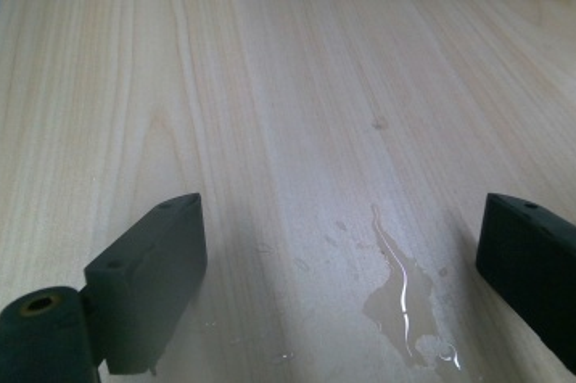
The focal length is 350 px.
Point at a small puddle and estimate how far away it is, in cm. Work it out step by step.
Position in the image: (396, 308)
Edge pixels: (364, 311), (420, 270)
Size in pixels = sqrt((420 - 364)**2 + (311 - 270)**2) = 69 px
Actual size ~ 2.0 cm
Depth = focal length * actual size / size in pixels = 350 * 2.0 / 69 = 10.1 cm
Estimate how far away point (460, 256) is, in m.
0.10
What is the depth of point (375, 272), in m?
0.10
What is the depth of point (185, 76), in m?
0.14
